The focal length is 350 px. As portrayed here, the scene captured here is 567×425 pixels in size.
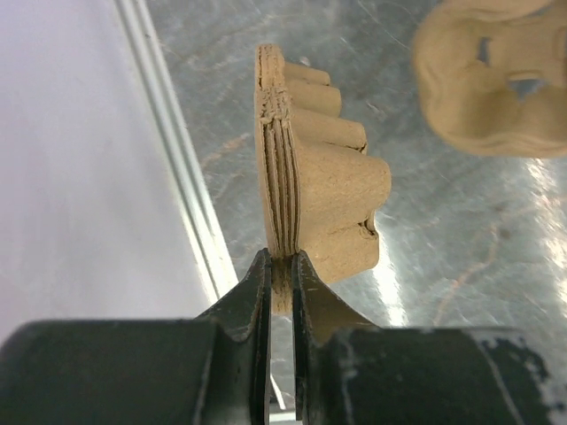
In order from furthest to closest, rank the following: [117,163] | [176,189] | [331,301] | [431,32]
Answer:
[176,189]
[117,163]
[431,32]
[331,301]

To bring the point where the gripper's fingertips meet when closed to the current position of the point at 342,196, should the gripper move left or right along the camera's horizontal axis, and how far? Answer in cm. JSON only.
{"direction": "right", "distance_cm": 2.4}

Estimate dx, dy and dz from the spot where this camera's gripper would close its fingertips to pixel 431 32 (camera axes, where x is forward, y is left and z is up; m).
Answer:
(0.052, -0.086, 0.125)

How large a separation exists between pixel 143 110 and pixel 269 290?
0.408 metres

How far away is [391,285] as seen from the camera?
36.2 cm

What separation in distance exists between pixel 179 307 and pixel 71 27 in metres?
0.335

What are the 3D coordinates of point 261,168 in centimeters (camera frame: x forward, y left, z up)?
(12.3, 1.0, 1.6)

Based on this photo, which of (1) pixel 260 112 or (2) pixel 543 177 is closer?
(1) pixel 260 112

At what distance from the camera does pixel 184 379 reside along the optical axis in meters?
0.031

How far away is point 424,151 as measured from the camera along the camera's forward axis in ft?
1.081

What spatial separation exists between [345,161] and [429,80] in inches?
4.56

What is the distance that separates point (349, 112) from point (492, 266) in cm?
20.4

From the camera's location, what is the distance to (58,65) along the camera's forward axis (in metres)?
0.343

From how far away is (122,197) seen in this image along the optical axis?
1.252 feet

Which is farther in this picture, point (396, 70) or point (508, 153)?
point (396, 70)

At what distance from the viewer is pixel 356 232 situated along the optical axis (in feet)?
0.547

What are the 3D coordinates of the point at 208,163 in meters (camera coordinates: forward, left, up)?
(0.392, 0.090, 0.057)

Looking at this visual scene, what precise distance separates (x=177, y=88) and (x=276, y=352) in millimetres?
377

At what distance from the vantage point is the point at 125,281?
35.7 cm

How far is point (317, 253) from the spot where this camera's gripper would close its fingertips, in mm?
18

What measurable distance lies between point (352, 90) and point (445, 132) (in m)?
0.129

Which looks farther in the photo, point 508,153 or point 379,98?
point 379,98

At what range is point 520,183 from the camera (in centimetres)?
31.2

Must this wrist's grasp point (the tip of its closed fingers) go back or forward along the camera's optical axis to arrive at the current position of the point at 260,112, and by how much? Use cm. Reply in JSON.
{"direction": "back", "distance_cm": 2.1}

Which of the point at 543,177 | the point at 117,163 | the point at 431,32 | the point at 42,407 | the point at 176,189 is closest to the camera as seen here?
the point at 42,407

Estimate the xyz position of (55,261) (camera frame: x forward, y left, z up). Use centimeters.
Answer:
(29.3, 19.9, -4.1)

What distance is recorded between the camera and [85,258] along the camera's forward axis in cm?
32.1
